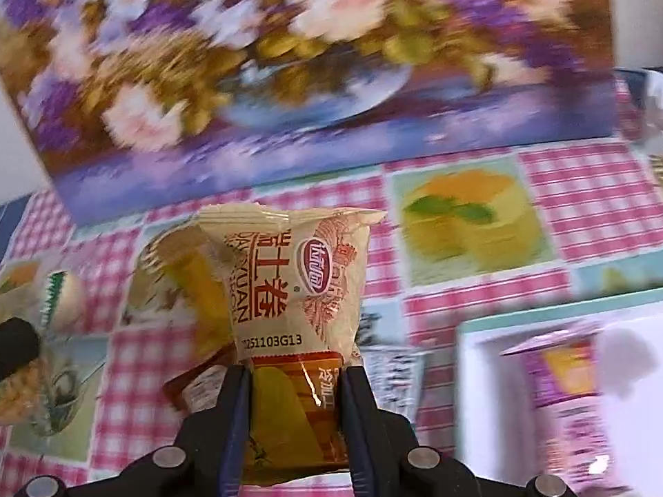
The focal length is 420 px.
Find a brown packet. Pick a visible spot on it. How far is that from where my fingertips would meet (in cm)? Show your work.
Where the fingertips would meet: at (293, 381), depth ≈ 12.9 cm
Brown packet: at (292, 272), depth ≈ 12.2 cm
Ahead = object depth − fingertip depth = 12.2 − 12.9 = -0.7 cm
Right of the fingertips ≈ 0.0 cm
Down from the fingertips ≈ -3.4 cm
Total distance = √(ahead² + right² + down²) = √((-0.7)² + 0.0² + (-3.4)²) = 3.5 cm
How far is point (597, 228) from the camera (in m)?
0.263
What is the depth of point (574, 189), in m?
0.289
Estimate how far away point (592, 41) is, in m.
0.254
